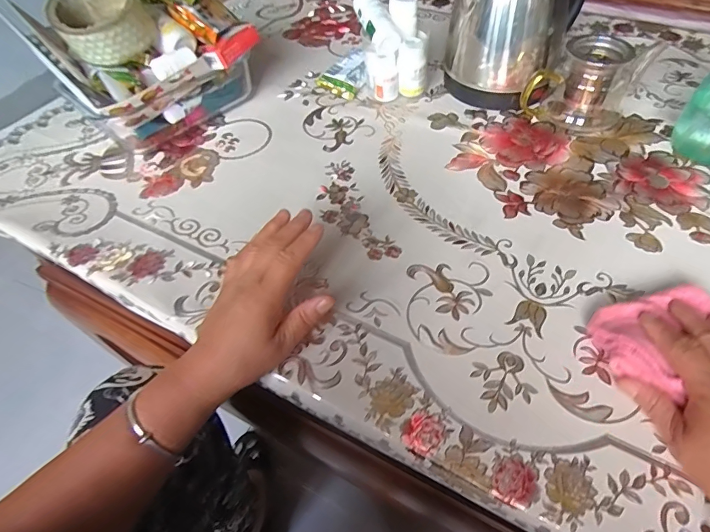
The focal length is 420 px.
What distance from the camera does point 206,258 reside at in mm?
447

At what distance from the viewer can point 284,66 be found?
0.687 m

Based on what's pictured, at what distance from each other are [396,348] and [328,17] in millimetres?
672

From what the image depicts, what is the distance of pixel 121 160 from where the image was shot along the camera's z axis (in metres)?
0.567

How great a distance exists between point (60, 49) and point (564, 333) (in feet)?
2.080

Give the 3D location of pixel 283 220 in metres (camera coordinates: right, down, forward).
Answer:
(-0.062, -0.040, 0.387)

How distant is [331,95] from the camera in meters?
0.613

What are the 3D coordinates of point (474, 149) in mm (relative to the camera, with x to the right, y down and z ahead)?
(149, -142, 511)

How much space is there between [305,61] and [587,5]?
97.8 cm

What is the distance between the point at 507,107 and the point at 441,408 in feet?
1.380

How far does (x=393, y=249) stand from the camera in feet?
1.402

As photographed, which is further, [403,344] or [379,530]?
[379,530]

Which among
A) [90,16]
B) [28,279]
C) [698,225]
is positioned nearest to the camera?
[698,225]

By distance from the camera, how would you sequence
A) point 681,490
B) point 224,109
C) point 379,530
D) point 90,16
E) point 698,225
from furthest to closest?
point 379,530, point 224,109, point 90,16, point 698,225, point 681,490

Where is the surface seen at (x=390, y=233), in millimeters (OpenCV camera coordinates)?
(39, -33, 440)

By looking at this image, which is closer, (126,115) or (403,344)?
(403,344)

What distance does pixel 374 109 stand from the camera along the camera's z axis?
1.910 ft

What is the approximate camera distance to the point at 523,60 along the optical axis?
528 mm

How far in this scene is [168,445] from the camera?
1.056 feet

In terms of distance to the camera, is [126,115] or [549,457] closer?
[549,457]

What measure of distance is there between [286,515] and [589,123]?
777 mm

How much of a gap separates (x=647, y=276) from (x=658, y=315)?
0.065 meters

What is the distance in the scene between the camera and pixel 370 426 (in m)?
0.319
